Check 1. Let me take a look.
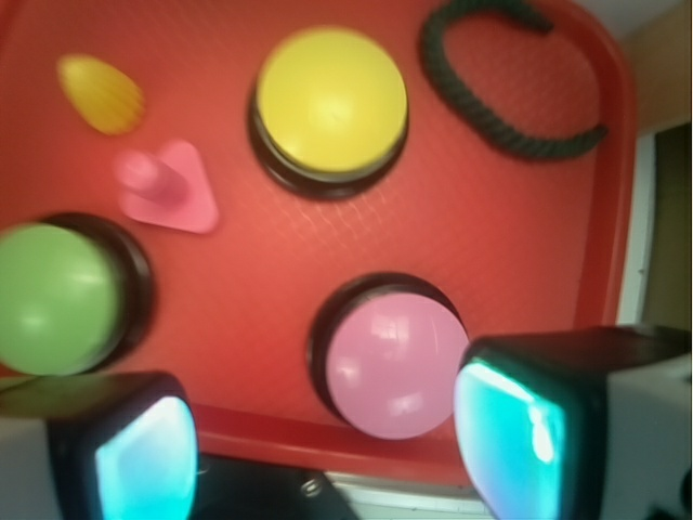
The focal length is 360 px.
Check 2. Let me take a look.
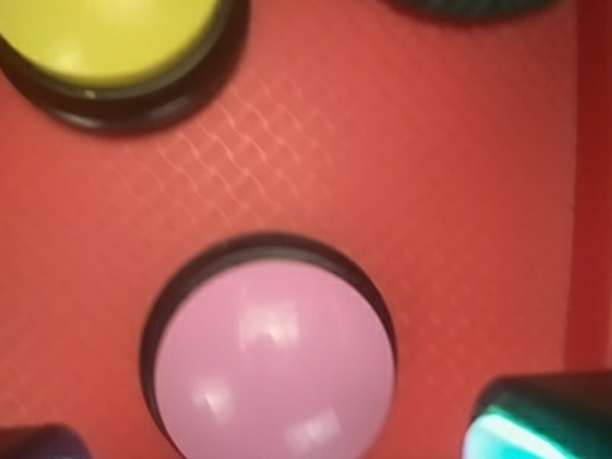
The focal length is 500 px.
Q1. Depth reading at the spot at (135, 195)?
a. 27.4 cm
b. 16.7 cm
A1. b

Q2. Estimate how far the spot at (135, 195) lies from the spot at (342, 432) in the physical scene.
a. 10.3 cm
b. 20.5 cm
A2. a

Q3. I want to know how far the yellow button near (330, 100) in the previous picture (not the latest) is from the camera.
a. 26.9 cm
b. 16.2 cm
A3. b

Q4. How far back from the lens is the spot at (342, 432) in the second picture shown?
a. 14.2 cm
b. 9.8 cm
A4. a

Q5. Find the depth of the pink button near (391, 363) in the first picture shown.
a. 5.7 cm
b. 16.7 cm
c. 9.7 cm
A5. b

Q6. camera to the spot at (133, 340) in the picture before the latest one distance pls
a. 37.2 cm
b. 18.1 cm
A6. b

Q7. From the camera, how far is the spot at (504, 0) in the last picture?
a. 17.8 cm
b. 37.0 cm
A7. a

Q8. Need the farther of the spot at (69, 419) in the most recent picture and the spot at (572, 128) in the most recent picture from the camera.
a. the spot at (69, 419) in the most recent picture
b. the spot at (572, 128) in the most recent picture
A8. b

